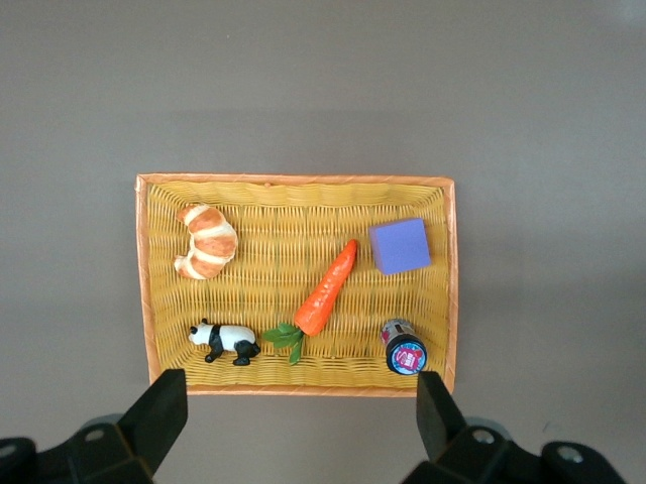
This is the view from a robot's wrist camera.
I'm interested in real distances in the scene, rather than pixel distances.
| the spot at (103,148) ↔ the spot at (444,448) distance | 22.7 inches. |
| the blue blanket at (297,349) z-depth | Blue blanket not visible. |
